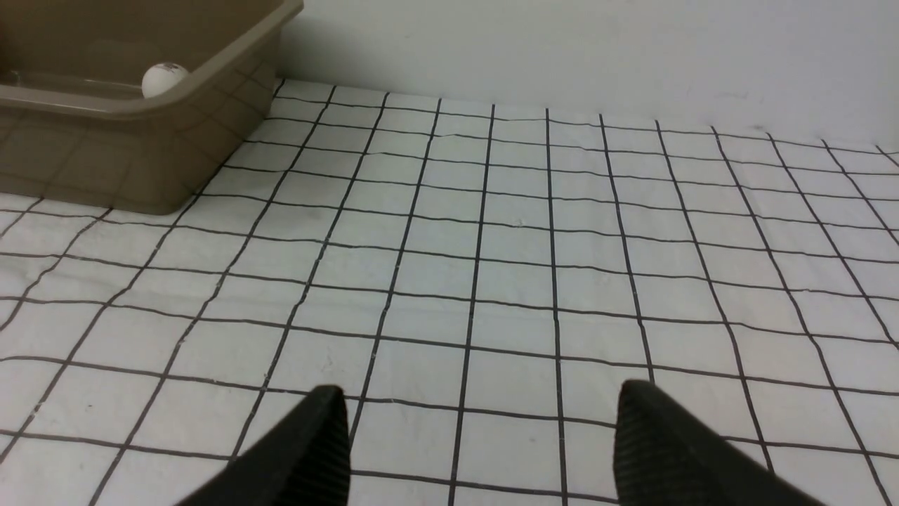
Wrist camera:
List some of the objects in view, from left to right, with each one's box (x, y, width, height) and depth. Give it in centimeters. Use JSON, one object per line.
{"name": "brown plastic bin", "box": [0, 0, 303, 214], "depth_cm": 35.5}
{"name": "white round object", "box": [141, 63, 48, 35], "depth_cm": 40.8}

